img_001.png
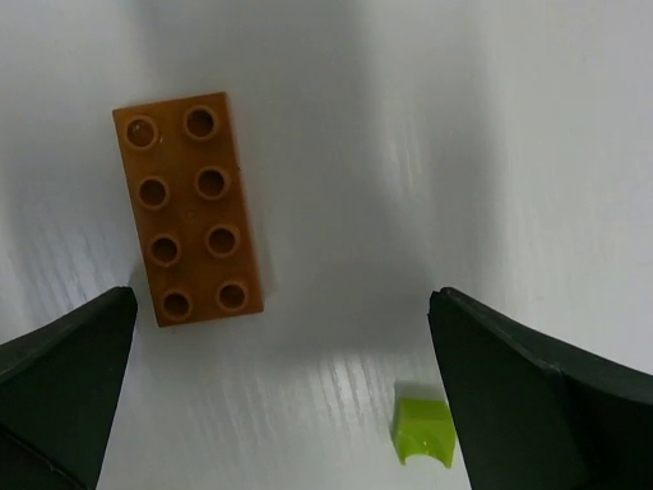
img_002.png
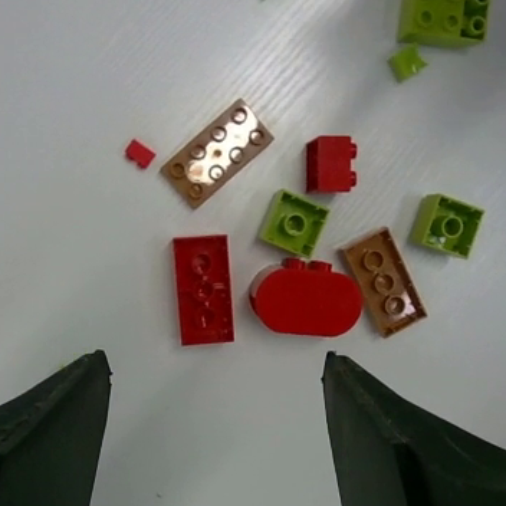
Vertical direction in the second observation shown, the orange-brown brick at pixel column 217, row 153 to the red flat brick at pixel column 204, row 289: down.
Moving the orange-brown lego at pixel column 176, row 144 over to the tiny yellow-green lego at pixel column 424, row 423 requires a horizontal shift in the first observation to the right.
